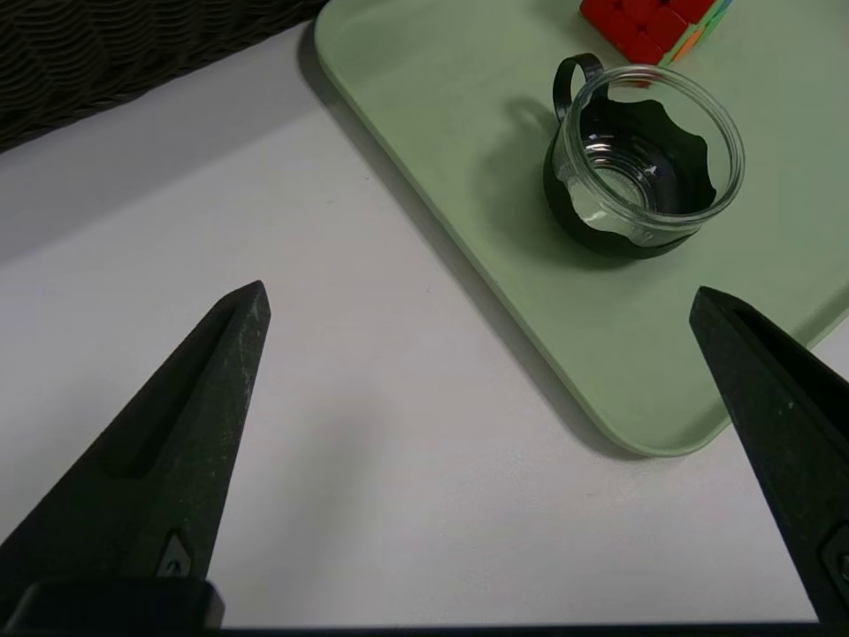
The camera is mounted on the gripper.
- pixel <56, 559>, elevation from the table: 6 in
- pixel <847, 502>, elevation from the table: 6 in
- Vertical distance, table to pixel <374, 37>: 0 in
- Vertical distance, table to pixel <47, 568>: 6 in
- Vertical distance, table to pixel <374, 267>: 0 in
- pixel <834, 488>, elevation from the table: 6 in
